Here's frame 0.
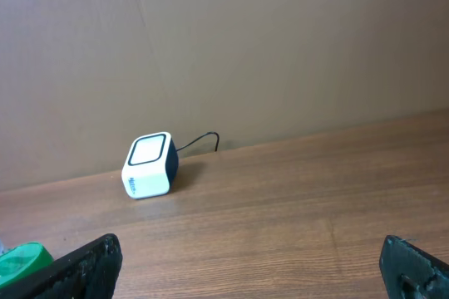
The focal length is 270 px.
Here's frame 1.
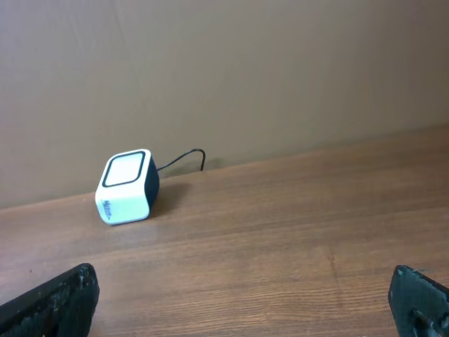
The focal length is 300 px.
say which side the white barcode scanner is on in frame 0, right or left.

left

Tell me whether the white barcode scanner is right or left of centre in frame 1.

left

